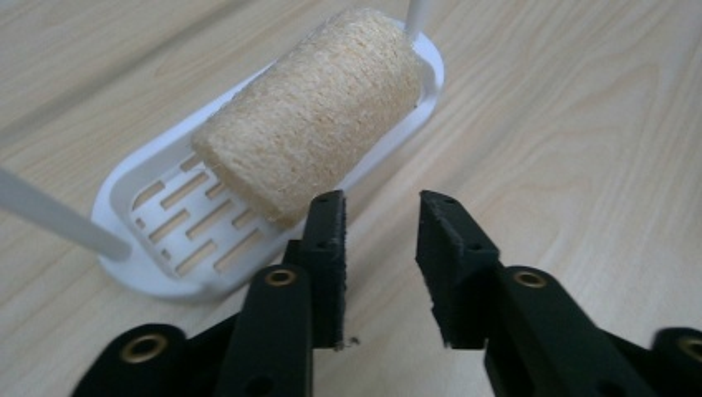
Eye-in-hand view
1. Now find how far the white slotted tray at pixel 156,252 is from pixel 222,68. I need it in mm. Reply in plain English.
Roughly 96 millimetres.
